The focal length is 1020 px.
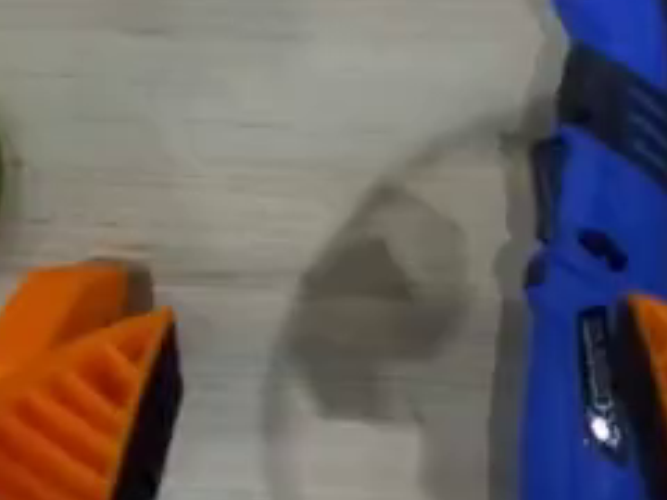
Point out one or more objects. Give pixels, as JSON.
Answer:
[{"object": "blue screwdriver", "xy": [601, 376]}]

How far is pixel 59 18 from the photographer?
1.253ft

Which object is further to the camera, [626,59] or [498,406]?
[498,406]

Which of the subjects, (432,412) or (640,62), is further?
(432,412)

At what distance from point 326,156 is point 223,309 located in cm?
6.8

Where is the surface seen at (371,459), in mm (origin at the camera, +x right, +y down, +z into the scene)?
(14, 78, 374)

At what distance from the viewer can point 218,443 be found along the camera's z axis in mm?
381

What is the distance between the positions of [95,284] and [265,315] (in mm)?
63

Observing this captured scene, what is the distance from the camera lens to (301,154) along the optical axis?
373 mm

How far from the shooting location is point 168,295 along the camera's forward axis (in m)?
0.38

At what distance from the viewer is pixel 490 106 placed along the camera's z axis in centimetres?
36.5

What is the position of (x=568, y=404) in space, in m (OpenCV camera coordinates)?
(0.076, 0.050, 0.324)

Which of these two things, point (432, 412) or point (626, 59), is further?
point (432, 412)

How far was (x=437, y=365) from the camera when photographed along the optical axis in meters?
0.37

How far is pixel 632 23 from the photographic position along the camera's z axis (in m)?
0.32

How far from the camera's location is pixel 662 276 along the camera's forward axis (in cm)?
32.4

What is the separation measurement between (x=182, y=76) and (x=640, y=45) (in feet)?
0.53

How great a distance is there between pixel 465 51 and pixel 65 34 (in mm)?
147
